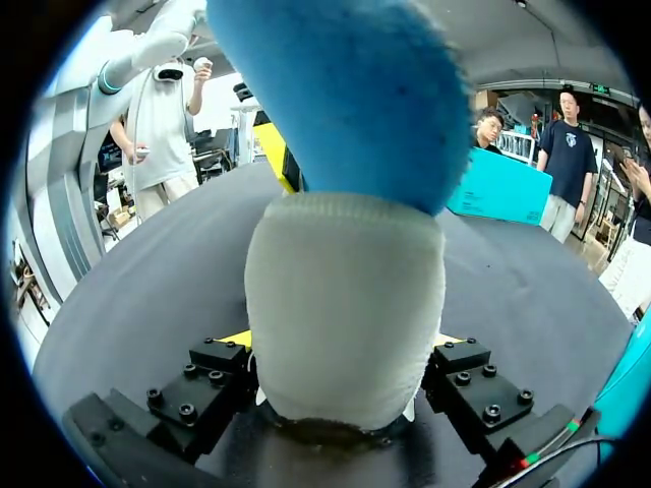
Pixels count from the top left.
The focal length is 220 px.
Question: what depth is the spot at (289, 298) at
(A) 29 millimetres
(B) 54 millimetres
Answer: (B)

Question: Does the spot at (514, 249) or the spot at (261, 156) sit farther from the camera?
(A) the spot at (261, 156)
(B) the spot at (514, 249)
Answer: (A)

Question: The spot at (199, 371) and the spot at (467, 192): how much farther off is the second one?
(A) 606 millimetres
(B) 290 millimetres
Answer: (B)

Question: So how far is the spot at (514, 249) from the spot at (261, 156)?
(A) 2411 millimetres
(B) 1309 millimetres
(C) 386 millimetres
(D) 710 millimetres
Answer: (B)

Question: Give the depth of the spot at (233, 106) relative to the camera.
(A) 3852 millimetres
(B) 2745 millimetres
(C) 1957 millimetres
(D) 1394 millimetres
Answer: (D)

